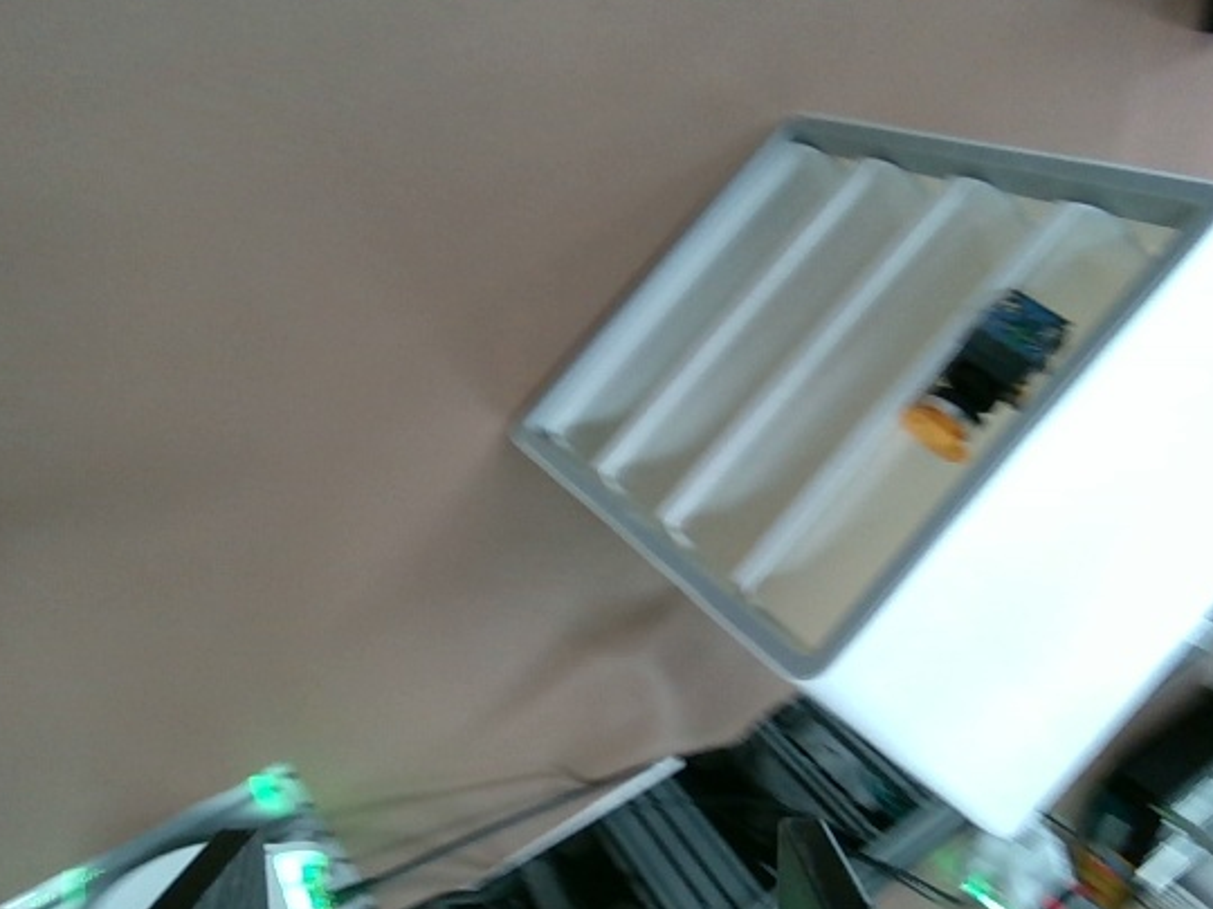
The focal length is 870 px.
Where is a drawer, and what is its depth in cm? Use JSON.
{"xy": [854, 369], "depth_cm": 47.9}
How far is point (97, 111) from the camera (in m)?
0.38
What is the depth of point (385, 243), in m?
0.47
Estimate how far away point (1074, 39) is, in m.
0.66
